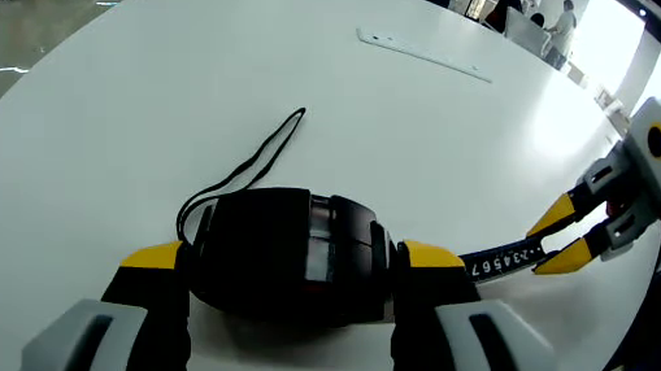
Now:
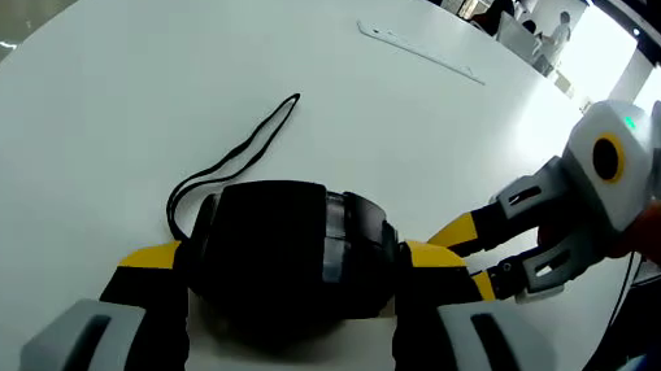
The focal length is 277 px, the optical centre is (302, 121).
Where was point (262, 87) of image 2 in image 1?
[268, 102]
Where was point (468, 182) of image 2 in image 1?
[478, 183]
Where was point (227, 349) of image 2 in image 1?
[234, 354]
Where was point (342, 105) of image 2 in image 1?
[347, 115]
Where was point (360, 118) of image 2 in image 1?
[365, 127]
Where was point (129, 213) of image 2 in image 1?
[141, 227]
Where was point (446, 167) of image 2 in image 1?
[455, 170]
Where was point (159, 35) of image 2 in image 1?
[166, 57]
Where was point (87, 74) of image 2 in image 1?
[98, 98]
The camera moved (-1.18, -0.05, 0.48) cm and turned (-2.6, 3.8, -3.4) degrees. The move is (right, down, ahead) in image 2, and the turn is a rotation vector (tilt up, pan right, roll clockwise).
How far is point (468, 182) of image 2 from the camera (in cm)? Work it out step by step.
Match in image 1: (478, 183)
Lens distortion: too large to triangulate
Depth ~ 24.8 cm
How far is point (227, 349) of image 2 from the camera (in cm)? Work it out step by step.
Match in image 1: (234, 354)
Lens distortion: too large to triangulate
Depth ~ 10.3 cm
